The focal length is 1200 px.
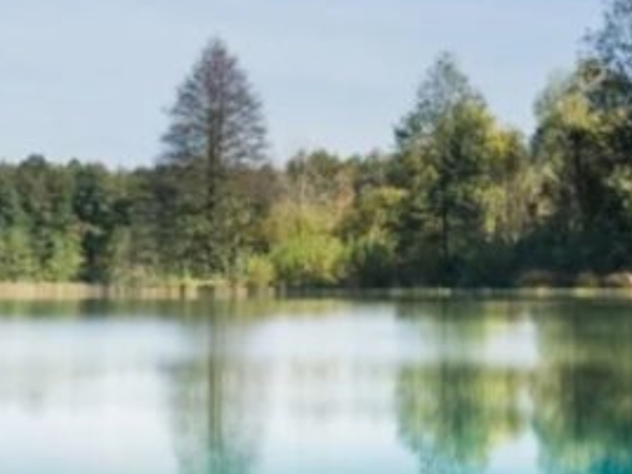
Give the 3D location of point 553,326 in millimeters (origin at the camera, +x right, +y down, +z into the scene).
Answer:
(4377, 1678, 22358)

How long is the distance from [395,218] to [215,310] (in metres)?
18.1

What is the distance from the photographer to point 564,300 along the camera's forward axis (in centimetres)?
3390

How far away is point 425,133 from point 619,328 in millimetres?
31088

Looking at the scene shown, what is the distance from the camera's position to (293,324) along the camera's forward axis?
985 inches

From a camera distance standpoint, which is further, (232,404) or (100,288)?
(100,288)

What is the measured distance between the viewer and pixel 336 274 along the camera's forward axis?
51157mm

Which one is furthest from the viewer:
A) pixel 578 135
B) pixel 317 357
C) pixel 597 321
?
pixel 578 135

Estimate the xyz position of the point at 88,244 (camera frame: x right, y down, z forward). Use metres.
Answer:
(-13.97, 0.46, 73.14)

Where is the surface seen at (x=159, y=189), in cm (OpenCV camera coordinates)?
(-764, -225, 5827)

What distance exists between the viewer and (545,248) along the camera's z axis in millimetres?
43176

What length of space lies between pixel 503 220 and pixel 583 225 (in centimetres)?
477

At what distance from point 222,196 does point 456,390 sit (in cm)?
4564

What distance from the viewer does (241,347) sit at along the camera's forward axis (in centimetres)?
1833

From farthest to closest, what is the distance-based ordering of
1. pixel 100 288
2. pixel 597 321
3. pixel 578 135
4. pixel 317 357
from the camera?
pixel 100 288
pixel 578 135
pixel 597 321
pixel 317 357

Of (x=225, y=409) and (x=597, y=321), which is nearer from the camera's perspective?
(x=225, y=409)

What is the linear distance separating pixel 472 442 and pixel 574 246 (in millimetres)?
33373

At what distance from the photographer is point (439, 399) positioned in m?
11.8

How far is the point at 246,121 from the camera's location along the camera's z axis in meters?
58.9

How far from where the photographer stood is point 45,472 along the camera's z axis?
7.84m

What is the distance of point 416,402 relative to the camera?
458 inches

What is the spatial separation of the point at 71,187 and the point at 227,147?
2037cm

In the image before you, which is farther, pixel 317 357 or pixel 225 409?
pixel 317 357
